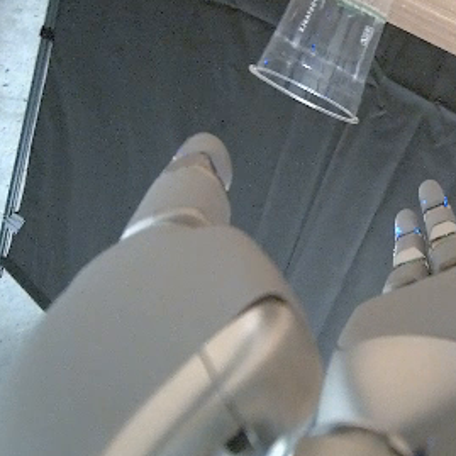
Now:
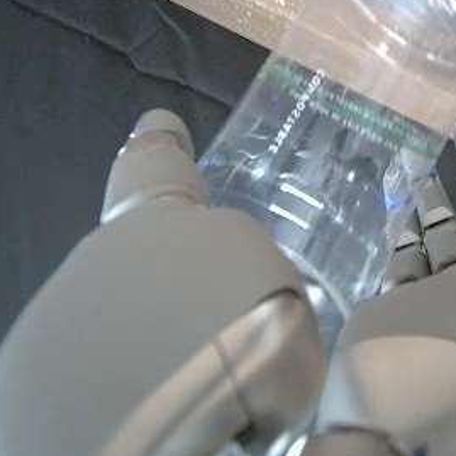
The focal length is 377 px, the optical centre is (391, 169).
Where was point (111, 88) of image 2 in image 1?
[180, 13]
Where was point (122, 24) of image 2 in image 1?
out of view
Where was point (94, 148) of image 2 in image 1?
[172, 59]
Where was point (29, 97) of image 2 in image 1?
[120, 22]
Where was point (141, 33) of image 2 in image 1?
out of view
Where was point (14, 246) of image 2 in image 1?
[122, 134]
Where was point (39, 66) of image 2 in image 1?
out of view
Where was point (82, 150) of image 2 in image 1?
[163, 61]
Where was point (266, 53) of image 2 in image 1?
out of view
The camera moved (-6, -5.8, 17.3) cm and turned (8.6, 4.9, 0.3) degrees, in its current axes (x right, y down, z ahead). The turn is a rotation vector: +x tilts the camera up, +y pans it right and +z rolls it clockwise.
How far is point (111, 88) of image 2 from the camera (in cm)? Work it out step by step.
In image 1: (180, 13)
Lens distortion: small, but non-square pixels can throw off triangulation
Depth ~ 56.5 cm
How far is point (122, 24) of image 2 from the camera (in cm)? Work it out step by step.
In image 1: out of view, so can't triangulate
Depth ~ 57.3 cm
